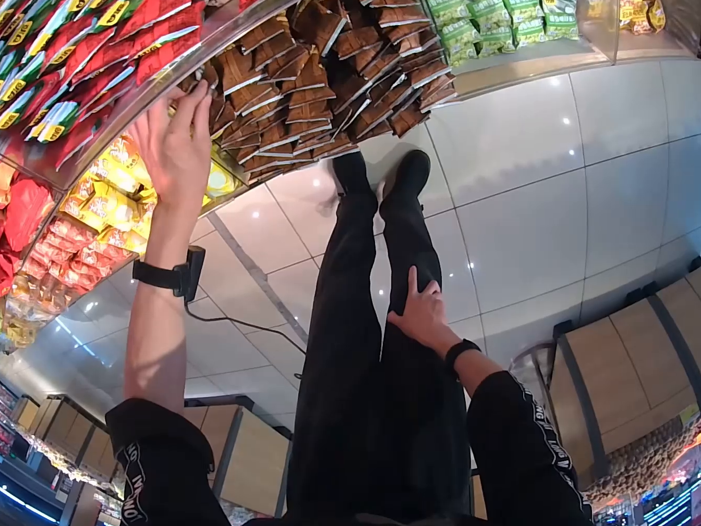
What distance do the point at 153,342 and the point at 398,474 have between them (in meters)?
0.390

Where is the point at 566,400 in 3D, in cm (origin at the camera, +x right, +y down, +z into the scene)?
(116.1, 68.8, 128.2)

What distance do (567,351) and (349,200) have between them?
4.491ft

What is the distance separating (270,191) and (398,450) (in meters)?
1.020

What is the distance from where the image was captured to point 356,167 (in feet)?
3.573

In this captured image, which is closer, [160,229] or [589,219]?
[160,229]

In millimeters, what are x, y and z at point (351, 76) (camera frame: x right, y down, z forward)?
(7, -211, 316)

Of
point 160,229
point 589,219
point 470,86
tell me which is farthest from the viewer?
point 589,219

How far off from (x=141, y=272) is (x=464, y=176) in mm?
1056

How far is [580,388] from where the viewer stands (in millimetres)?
1123

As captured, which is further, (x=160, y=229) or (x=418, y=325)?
(x=418, y=325)

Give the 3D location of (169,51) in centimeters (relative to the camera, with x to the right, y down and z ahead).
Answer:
(-10.6, -13.4, 14.1)

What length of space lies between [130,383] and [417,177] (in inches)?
39.26

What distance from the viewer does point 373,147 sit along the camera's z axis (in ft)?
3.464

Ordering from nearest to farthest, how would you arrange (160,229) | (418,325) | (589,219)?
(160,229), (418,325), (589,219)

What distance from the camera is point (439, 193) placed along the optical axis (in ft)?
3.666

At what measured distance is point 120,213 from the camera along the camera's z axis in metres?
0.386

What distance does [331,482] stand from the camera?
0.416m

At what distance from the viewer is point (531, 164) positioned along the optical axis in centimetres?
100.7

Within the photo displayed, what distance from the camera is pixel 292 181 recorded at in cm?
313.6

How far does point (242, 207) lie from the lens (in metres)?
1.212

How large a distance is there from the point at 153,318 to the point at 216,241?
1.134m
